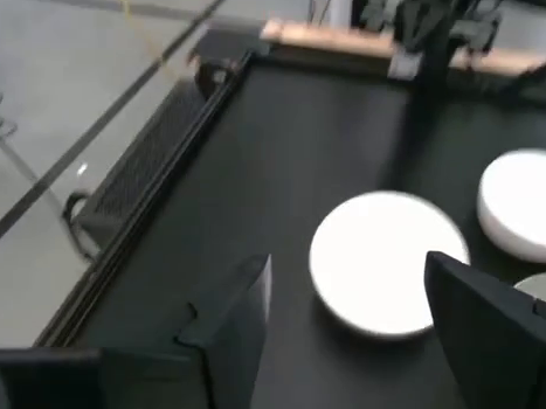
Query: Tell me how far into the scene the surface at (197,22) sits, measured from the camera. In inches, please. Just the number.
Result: 116.5
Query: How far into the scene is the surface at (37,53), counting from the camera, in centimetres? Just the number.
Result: 278.8
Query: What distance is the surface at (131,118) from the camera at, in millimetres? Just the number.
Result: 2210
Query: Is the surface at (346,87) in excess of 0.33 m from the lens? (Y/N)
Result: Y
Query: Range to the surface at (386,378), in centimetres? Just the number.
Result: 38.8
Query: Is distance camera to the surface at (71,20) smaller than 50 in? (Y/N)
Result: N
